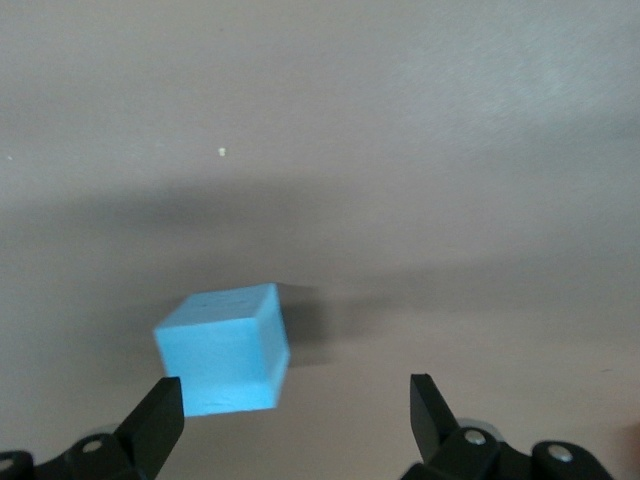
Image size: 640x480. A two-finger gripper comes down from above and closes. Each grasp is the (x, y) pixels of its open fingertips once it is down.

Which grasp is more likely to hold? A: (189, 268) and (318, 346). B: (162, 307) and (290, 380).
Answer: B

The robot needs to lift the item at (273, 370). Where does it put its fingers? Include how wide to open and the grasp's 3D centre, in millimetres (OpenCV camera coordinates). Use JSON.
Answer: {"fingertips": [[160, 310], [288, 384]], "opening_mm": 90, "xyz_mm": [-59, 65, 235]}

